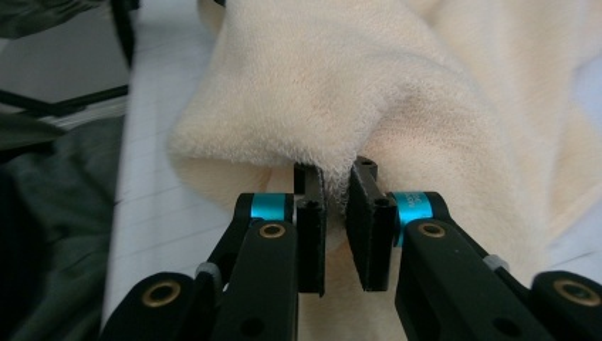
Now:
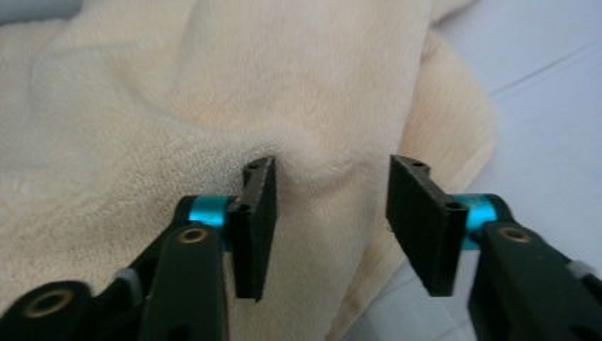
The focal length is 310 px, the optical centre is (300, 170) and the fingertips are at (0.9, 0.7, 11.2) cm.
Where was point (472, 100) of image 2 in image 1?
[595, 142]
